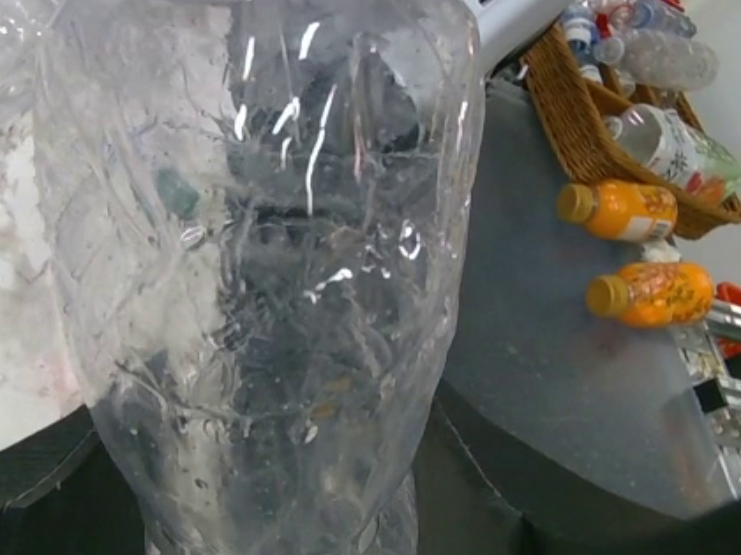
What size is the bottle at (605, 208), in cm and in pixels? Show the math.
True size ~ 12.9 cm
Edges: (557, 202), (676, 217)
Size in the image = sqrt((676 - 557)**2 + (217 - 202)**2) = 120 px
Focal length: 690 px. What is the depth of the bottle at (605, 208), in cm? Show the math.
Depth = focal length * true size / size in the image = 690 * 12.9 / 120 = 74.2 cm
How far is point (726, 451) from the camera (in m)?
0.686
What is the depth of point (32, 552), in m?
0.076
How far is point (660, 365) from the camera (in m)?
0.709
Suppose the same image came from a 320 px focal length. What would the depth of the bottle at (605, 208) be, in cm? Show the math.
Depth = focal length * true size / size in the image = 320 * 12.9 / 120 = 34.4 cm
